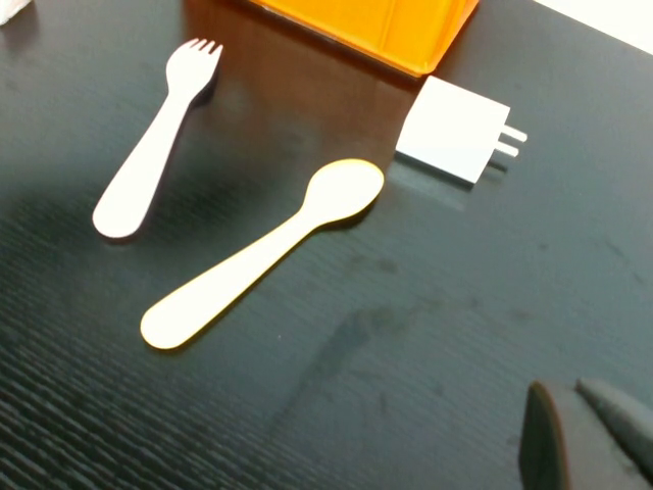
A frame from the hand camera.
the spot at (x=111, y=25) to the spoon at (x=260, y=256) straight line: 20 cm
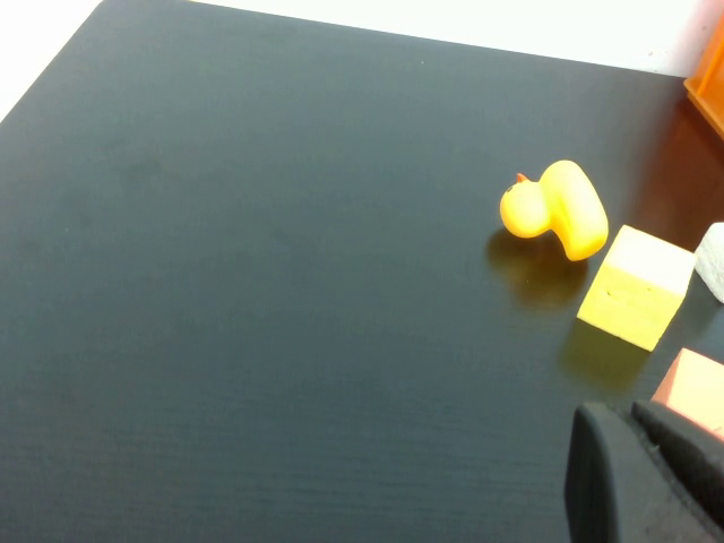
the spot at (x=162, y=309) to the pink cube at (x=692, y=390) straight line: 21 cm
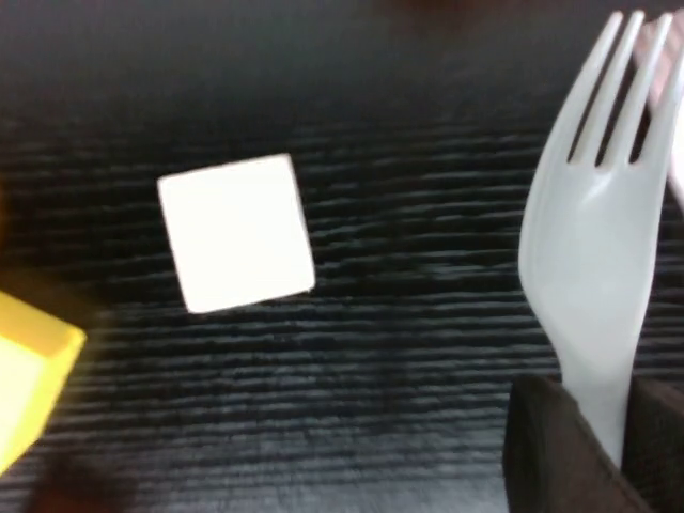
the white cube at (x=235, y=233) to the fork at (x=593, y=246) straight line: 9 cm
